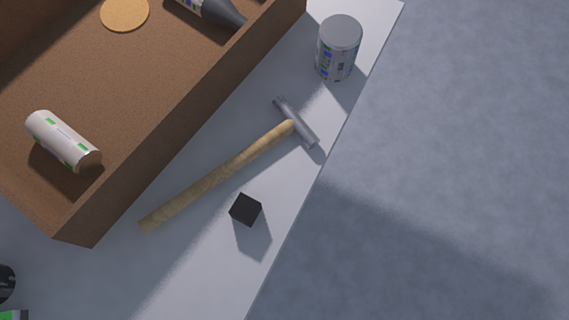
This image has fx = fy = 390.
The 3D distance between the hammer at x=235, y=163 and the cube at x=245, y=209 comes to 3.4 inches.
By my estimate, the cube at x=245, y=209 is 24.7 inches from the camera.
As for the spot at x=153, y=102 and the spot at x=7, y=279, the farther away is the spot at x=153, y=102.
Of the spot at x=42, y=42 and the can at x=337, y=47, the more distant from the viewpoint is the spot at x=42, y=42.
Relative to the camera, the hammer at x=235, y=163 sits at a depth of 26.3 inches.
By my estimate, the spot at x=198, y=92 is 24.9 inches from the camera.
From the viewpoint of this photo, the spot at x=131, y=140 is 27.7 inches away.
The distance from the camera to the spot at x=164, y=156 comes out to 26.2 inches.
